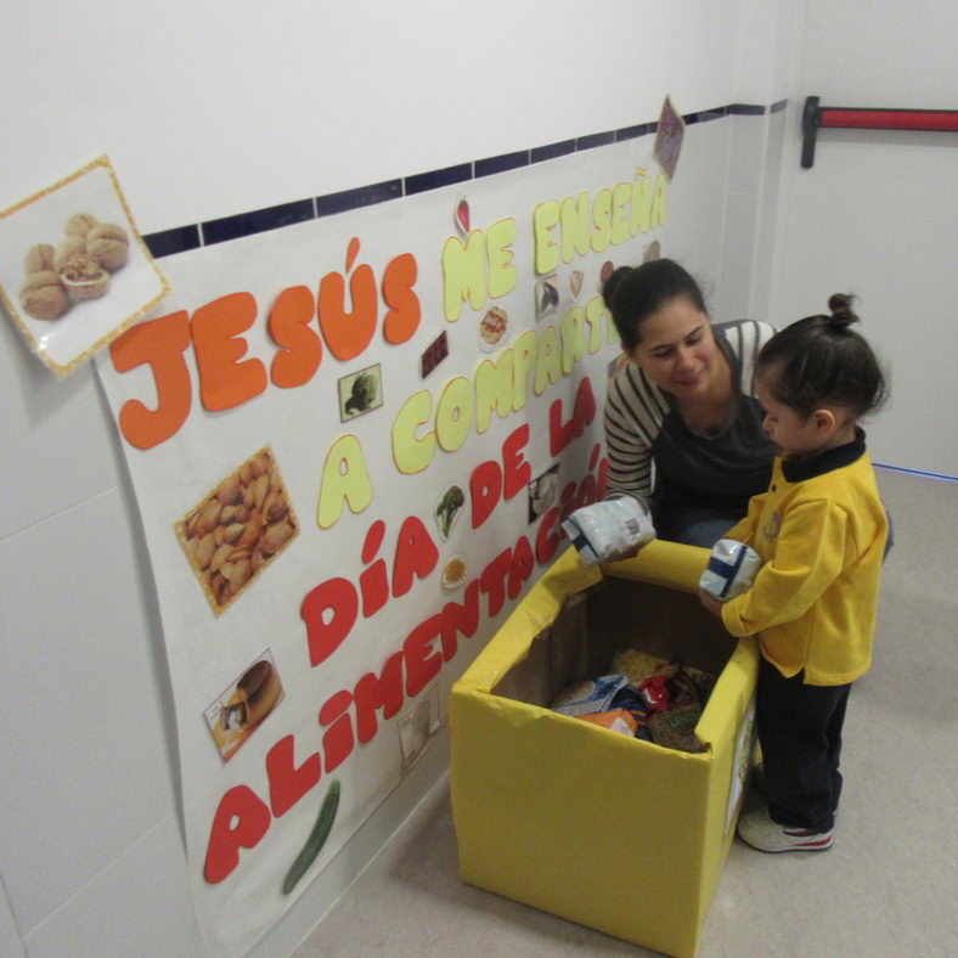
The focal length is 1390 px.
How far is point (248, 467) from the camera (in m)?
2.116
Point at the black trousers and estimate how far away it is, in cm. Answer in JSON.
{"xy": [800, 747], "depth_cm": 261.1}
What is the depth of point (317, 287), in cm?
216.5
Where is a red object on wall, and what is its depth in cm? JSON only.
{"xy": [951, 123], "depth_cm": 367.5}
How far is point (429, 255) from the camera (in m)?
2.401
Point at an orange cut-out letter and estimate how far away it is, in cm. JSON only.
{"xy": [165, 373], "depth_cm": 194.8}
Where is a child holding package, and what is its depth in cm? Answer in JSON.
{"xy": [812, 572], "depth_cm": 231.7}
